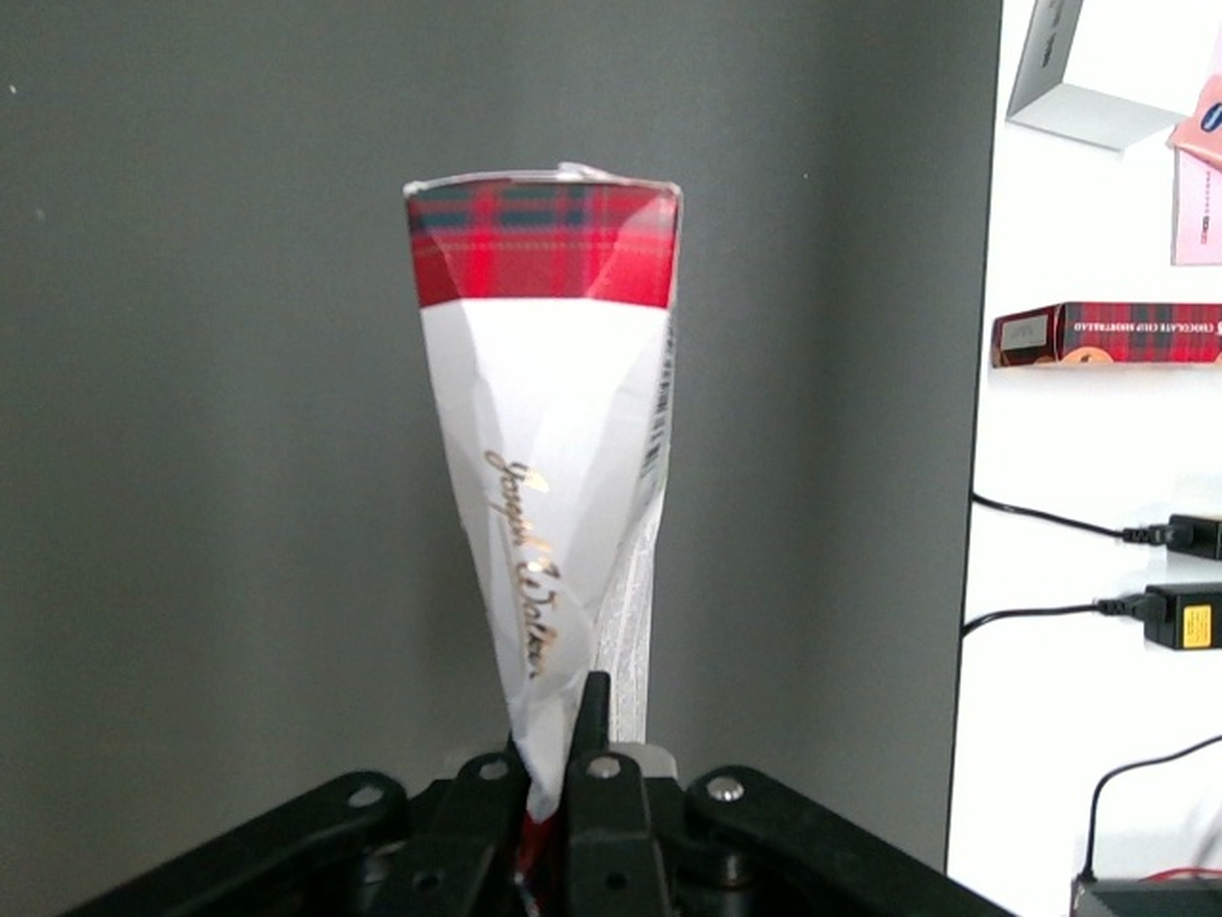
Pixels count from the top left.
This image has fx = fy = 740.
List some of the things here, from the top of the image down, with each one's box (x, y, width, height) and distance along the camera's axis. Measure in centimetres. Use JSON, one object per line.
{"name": "white box", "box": [1008, 0, 214, 149], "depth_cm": 48.8}
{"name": "red plaid cookie box", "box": [991, 302, 231, 65], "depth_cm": 47.6}
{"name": "black power adapter", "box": [1132, 583, 90, 67], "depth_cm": 54.5}

